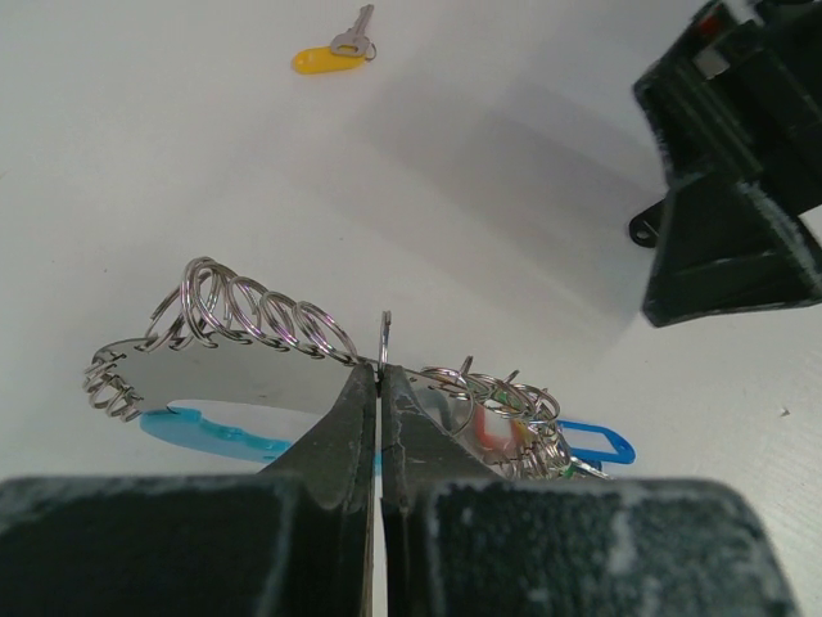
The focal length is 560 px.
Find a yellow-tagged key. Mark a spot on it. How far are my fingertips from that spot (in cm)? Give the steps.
Where the fingertips would meet: at (379, 377), depth ≈ 14.9 cm
Yellow-tagged key: at (316, 61), depth ≈ 36.5 cm
Forward = object depth − fingertip depth = 36.5 − 14.9 = 21.6 cm
Right of the fingertips ≈ -4.5 cm
Down from the fingertips ≈ -18.4 cm
Straight-line distance = √(forward² + right² + down²) = √(21.6² + (-4.5)² + (-18.4)²) = 28.7 cm
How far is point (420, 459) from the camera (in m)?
0.085
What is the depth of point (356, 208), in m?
0.320
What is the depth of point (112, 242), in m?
0.327
